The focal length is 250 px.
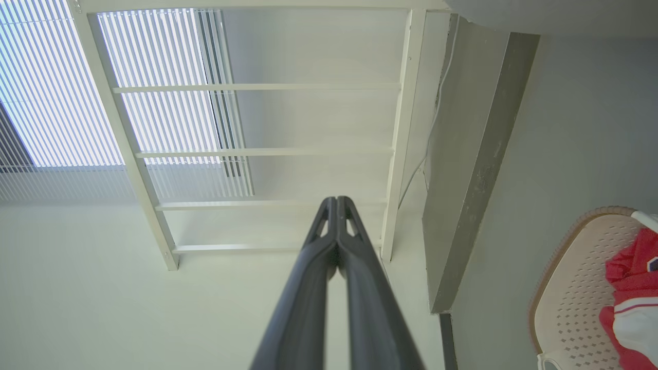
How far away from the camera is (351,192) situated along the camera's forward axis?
1042mm

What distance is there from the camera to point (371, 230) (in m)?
0.993
